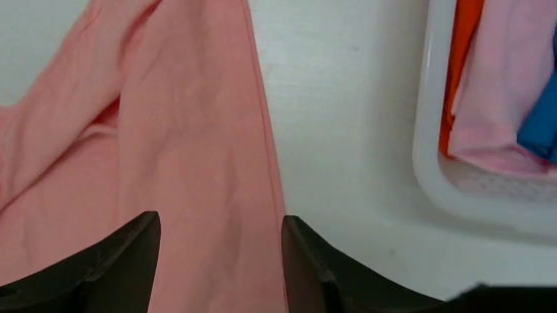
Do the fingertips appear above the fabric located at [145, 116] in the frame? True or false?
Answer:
False
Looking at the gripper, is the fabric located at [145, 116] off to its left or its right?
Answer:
Left
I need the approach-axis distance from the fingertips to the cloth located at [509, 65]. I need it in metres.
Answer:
0.129 m
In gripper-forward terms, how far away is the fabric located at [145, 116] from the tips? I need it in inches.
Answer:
7.2 in
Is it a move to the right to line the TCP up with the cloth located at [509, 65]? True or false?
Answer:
True
